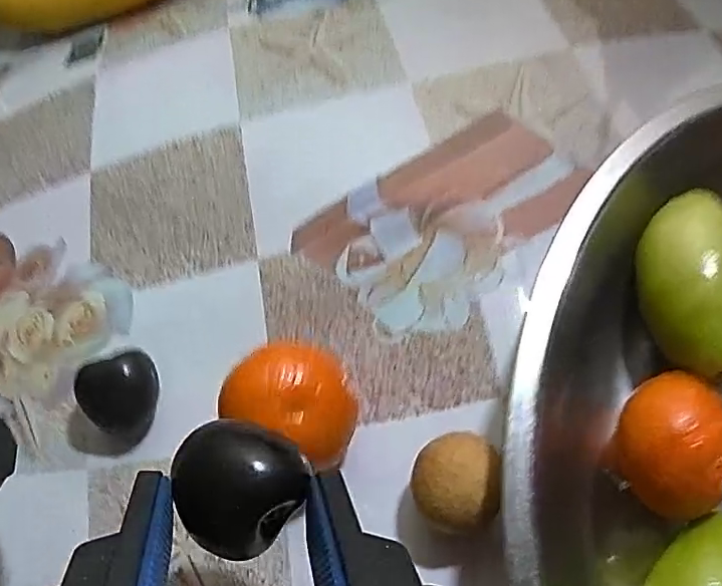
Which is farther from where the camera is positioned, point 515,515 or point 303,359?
point 303,359

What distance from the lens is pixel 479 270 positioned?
0.624ft

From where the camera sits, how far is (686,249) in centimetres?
14.7

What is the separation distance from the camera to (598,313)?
0.529 ft

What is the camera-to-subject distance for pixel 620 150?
16.3 centimetres

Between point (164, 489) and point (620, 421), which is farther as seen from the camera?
point (620, 421)

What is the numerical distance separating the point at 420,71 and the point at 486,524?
0.164m

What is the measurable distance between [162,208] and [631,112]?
17.9 cm

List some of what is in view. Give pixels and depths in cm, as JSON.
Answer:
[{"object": "small tan round fruit", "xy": [454, 481], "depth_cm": 14.4}, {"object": "steel bowl", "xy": [567, 265], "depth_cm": 15.2}]

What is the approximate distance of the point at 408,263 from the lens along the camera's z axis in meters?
0.195

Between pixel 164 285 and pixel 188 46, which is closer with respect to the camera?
pixel 164 285

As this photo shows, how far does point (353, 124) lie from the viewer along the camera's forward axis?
8.72 inches

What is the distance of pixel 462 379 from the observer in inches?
6.96

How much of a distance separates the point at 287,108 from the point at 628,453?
0.560 feet

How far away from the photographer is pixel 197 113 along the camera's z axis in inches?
9.38

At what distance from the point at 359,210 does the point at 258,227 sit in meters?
0.036

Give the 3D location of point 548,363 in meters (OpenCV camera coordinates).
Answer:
(0.046, 0.016, 0.143)

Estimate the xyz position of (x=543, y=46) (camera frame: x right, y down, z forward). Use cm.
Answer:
(7.6, -9.7, 22.4)
